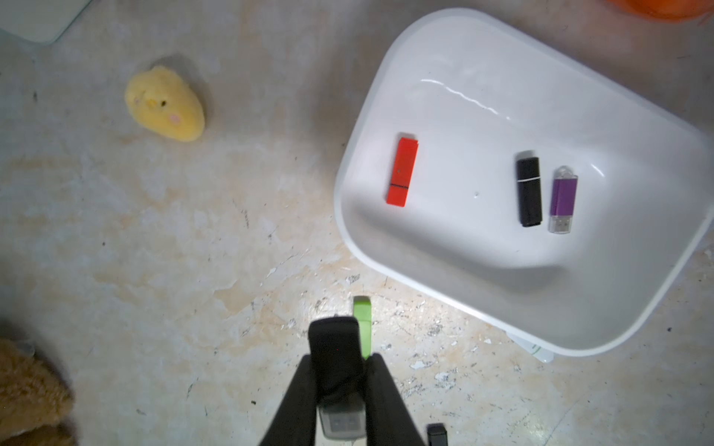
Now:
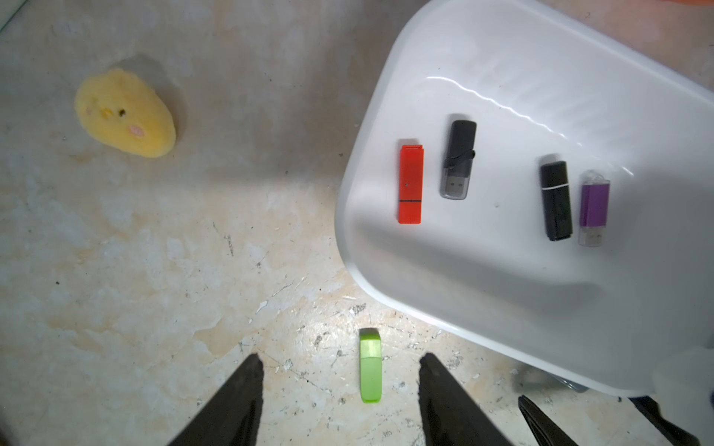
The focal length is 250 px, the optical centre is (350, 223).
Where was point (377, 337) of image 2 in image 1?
[368, 304]
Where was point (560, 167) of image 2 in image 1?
[533, 162]
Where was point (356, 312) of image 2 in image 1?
[351, 282]
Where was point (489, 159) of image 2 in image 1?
[472, 152]
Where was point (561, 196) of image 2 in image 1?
[533, 187]
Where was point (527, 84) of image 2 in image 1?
[503, 89]
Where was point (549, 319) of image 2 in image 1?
[518, 295]
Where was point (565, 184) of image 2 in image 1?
[536, 177]
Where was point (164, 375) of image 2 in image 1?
[188, 326]
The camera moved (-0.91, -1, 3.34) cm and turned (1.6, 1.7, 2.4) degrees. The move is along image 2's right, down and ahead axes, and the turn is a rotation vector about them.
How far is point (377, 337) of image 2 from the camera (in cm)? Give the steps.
In image 1: (368, 304)
Lens distortion: small
Corrected for the turn = (368, 304) rotated by (-1.6, -1.7, -2.4) degrees = (364, 311)
Disparity in y = 311 − 337 = -26 px
Pixels from centre = 311 − 223 = 88 px
Depth = (focal length × move down − pixels from centre × move ahead) ÷ disparity = (250 × (-1) − 88 × 3.34) ÷ (-26) = (-250 − 293.92) ÷ (-26) = -543.92 ÷ (-26) = 20.9 cm
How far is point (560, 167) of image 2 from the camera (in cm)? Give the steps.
In image 1: (533, 162)
Lens distortion: small
Corrected for the turn = (533, 162) rotated by (-1.6, -1.7, -2.4) degrees = (518, 163)
Disparity in x = 518 − 560 = -42 px
Pixels from centre = 518 − 350 = 168 px
Depth = (focal length × move right − pixels from centre × move ahead) ÷ disparity = (250 × (-0.91) − 168 × 3.34) ÷ (-42) = (-227.5 − 561.12) ÷ (-42) = -788.62 ÷ (-42) = 18.8 cm
